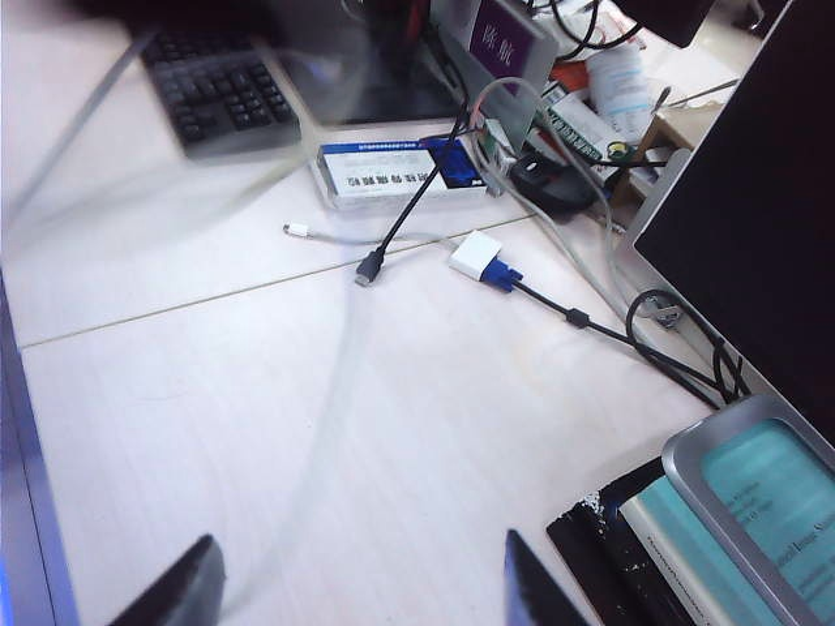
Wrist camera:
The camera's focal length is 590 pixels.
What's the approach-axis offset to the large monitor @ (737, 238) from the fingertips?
28.5 centimetres

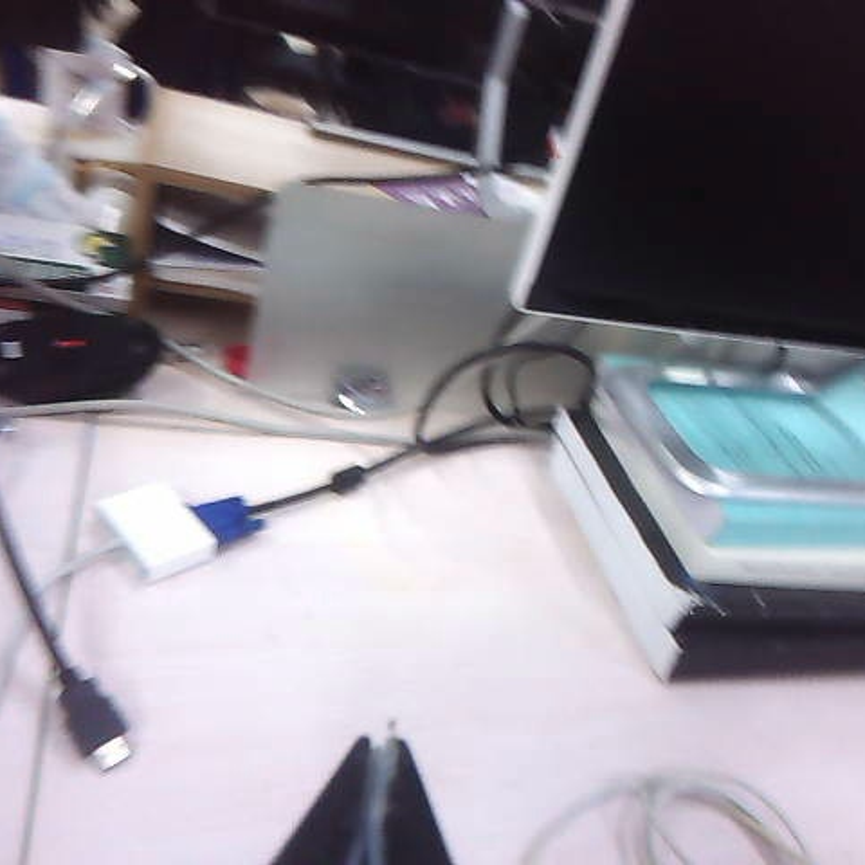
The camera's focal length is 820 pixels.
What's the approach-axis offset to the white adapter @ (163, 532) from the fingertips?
30.1 centimetres

